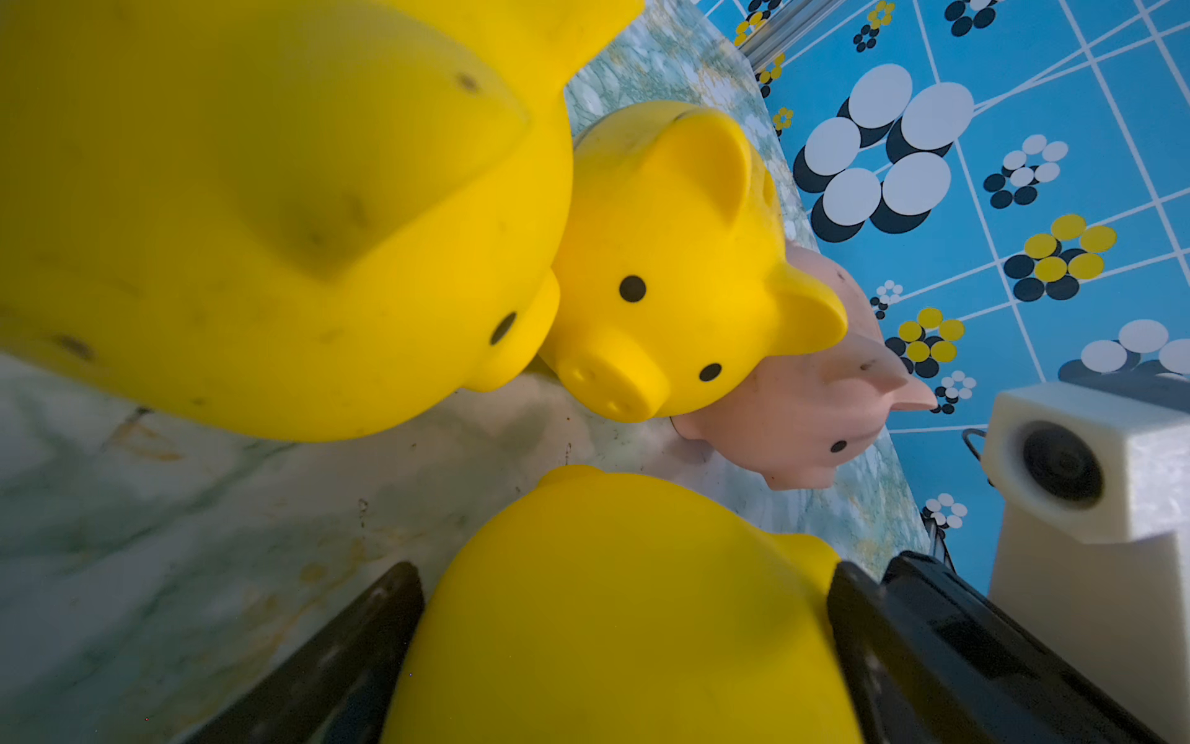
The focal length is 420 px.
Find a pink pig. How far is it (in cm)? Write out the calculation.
Position in the image: (803, 414)
Endpoints: (763, 474), (871, 310)
Size in pixels = √((871 − 763)² + (474 − 310)²) = 196 px
Physical size ≈ 8.5 cm
Depth = focal length × physical size ÷ size in pixels = 420 × 8.5 ÷ 196 = 18.2 cm
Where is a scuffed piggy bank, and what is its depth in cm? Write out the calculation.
Position in the image: (688, 301)
Endpoints: (583, 135), (726, 393)
Size in pixels = √((726 − 583)² + (393 − 135)²) = 295 px
Physical size ≈ 9.2 cm
Depth = focal length × physical size ÷ size in pixels = 420 × 9.2 ÷ 295 = 13.1 cm
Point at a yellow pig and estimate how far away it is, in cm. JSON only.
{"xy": [287, 177], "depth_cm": 4.7}
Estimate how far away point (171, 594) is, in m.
0.083
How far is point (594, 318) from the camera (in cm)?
12.9
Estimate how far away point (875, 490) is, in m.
0.413
